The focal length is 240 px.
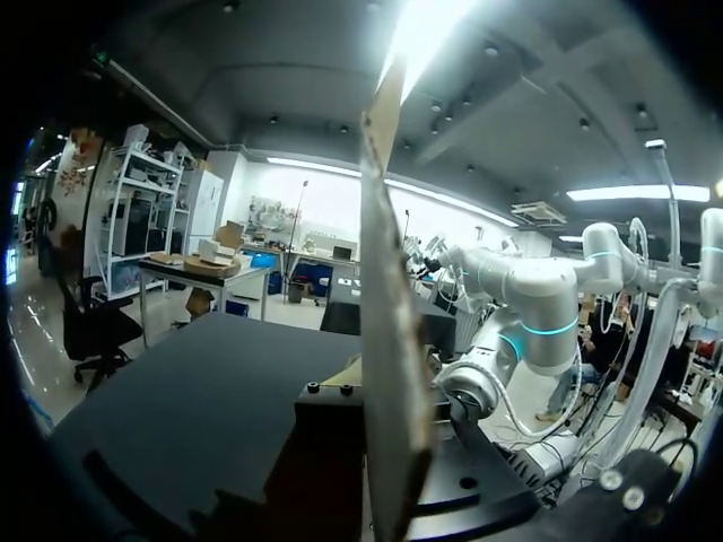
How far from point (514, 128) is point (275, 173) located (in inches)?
174.88

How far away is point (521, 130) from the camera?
2.374 metres

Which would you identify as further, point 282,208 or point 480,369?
point 282,208

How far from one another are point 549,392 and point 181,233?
17.013ft

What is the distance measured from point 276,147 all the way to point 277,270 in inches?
94.41

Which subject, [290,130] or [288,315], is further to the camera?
[290,130]

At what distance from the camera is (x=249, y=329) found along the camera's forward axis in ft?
2.033

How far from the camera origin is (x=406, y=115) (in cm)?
300.8

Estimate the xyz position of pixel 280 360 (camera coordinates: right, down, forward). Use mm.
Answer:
(-212, 190, 503)

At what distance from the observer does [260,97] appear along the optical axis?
8.791 ft

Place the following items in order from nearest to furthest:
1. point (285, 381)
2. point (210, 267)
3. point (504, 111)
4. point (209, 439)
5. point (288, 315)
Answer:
point (209, 439) → point (285, 381) → point (210, 267) → point (504, 111) → point (288, 315)

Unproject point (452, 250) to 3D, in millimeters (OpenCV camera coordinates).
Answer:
(516, -188, 1466)

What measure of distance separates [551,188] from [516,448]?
4.771 metres

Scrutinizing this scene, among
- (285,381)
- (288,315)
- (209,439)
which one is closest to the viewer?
(209,439)

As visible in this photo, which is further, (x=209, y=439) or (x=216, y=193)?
(x=216, y=193)

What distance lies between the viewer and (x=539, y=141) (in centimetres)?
240.5

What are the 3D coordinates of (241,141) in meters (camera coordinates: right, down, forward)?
(-2.586, -2.722, 3.606)

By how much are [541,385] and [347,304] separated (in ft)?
7.871

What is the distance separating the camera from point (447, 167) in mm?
4480

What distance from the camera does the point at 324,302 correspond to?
158.28 inches

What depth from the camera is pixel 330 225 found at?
4650 millimetres

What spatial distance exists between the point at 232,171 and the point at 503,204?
231.01 inches

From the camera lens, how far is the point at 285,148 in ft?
12.600
